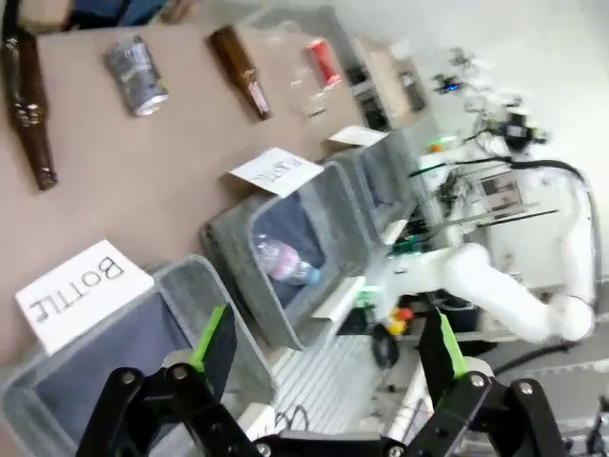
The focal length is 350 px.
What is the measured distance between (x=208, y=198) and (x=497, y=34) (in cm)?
312.8

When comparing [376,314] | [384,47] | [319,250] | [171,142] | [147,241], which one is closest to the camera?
[147,241]

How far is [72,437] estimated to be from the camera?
0.272 metres

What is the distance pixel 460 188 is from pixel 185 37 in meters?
2.226

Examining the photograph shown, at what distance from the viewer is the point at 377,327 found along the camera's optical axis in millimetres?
1081

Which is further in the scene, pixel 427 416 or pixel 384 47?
pixel 384 47

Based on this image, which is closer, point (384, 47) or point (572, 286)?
point (572, 286)

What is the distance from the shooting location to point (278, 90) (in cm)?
69.4

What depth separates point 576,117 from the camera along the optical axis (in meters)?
2.250

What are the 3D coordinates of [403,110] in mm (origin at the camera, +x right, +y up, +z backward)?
(592, 732, -1913)

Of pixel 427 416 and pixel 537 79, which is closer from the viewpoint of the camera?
pixel 427 416

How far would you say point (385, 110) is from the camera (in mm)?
1823

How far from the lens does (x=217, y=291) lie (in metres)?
0.394

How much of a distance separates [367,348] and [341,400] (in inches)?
8.10

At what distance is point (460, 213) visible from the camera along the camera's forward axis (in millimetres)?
2181

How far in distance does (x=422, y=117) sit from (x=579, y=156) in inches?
66.46

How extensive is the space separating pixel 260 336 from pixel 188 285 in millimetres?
154

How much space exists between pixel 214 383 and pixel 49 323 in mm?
244

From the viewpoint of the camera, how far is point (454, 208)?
84.12 inches

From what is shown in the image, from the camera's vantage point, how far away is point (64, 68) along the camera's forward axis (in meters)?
0.338

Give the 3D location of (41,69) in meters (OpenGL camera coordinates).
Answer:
(-0.337, 0.209, -0.311)

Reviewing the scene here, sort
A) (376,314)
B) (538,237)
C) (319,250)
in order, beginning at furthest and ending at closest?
(538,237)
(376,314)
(319,250)

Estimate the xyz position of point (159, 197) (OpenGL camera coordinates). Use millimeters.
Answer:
(-197, 49, -440)
